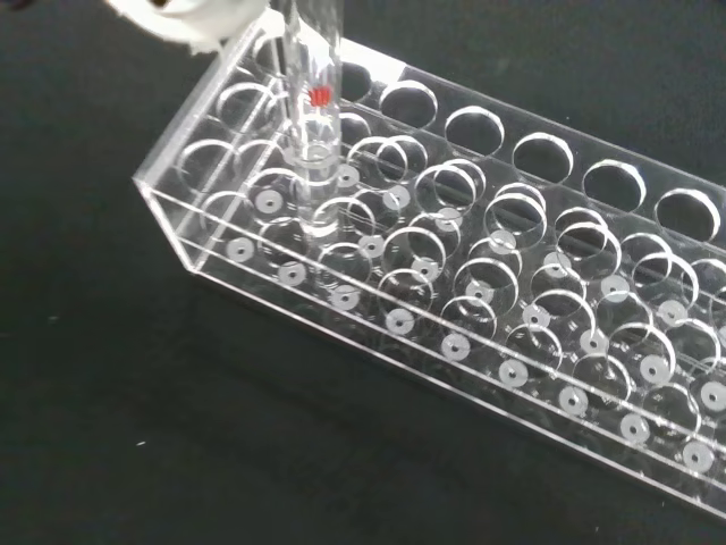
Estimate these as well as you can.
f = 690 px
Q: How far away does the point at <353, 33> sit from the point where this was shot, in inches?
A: It's roughly 13.0 inches from the lens.
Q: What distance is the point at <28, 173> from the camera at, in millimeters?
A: That's 299 millimeters.
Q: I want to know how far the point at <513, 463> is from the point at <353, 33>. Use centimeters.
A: The distance is about 20.8 centimeters.
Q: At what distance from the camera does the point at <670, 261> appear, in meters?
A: The camera is 0.289 meters from the point at <670, 261>.
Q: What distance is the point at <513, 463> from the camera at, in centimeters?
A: That's 25.9 centimeters.
